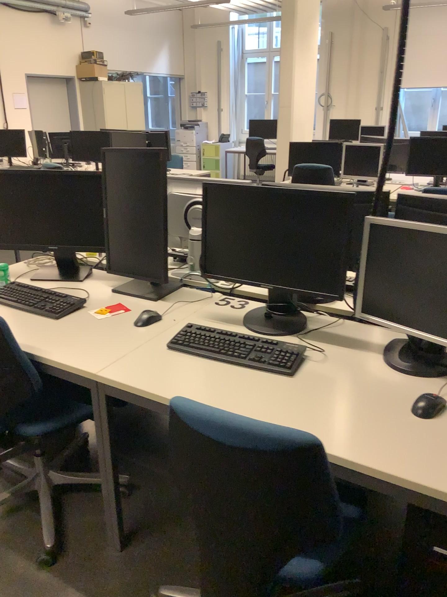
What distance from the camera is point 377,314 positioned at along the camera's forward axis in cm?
165

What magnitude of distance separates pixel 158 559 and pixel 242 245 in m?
1.16

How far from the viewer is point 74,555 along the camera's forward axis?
1.77 meters

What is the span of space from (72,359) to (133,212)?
754 millimetres

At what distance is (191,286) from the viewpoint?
228cm

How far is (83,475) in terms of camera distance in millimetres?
2072

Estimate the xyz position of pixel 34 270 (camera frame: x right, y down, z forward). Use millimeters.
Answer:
(-936, -107, 2473)

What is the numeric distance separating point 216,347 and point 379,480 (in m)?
0.70

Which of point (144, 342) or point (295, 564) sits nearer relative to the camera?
point (295, 564)

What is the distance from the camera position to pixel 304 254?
1711mm

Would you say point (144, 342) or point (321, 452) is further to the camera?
point (144, 342)

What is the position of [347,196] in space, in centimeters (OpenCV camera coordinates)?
(41, -31, 162)

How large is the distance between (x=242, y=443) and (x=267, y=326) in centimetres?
88

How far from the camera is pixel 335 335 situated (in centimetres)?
178

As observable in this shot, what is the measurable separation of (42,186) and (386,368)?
1701mm

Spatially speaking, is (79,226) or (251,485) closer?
(251,485)

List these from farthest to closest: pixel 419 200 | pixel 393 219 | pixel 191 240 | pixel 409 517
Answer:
pixel 191 240 → pixel 419 200 → pixel 393 219 → pixel 409 517

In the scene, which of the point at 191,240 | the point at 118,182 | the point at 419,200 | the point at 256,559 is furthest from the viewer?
the point at 191,240

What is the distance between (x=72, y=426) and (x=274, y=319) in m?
0.91

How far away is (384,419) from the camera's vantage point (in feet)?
4.29

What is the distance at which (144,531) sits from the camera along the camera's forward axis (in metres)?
1.86

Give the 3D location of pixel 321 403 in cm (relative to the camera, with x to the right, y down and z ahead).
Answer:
(28, 31, 139)

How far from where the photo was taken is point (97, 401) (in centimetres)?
184
